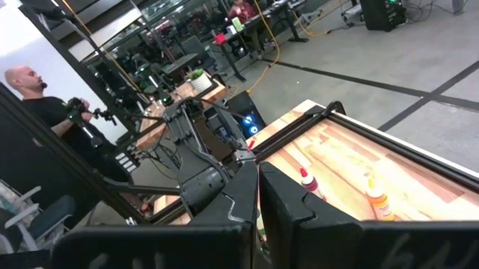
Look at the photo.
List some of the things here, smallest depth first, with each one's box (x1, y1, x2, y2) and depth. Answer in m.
orange glue bottle: [366, 177, 394, 221]; 0.443 m
potted green plant: [186, 69, 213, 93]; 1.930 m
gray office chair: [0, 196, 76, 253]; 2.105 m

